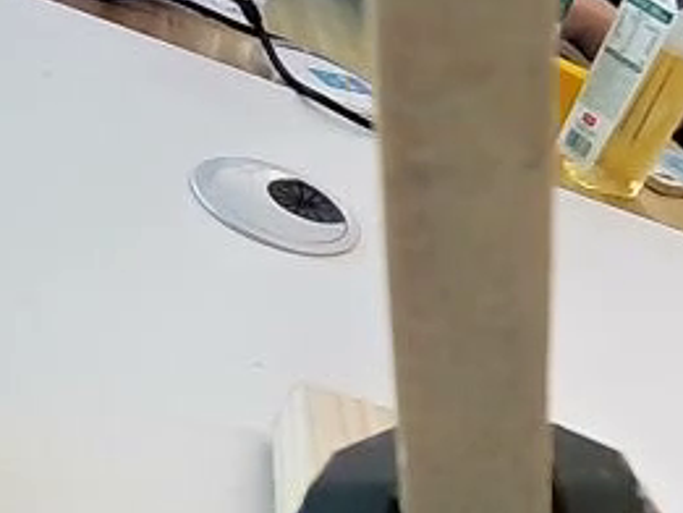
The distance between the lens and pixel column 488, row 328 is 0.060 metres.
From the viewpoint of this photo, the strip near column 459, row 155 is 0.059 metres away.
The 3D distance between pixel column 516, row 336 and the strip near column 459, row 155 comes to 0.014 metres.
From the viewpoint of this photo, pixel column 516, row 336 is 0.060 metres away.
The range from the camera to pixel column 226, row 160 is 0.318 metres.
In the real scene, pixel column 488, row 328 and pixel column 529, row 294 are separated by 0.004 metres, point to point.
Along the camera's viewing axis, pixel column 529, row 294 is 0.060 metres out.
From the look of it, pixel column 524, row 372 is 0.060 metres from the camera.
